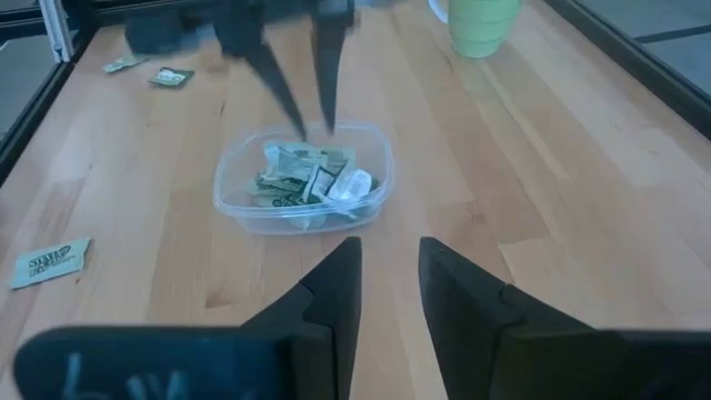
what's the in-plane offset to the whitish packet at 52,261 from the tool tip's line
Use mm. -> 271 to the left; 103 down
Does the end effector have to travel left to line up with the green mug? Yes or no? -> No
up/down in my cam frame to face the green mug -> up
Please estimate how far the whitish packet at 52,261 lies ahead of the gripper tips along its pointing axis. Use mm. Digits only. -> 173
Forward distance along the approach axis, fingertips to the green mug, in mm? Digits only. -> 364
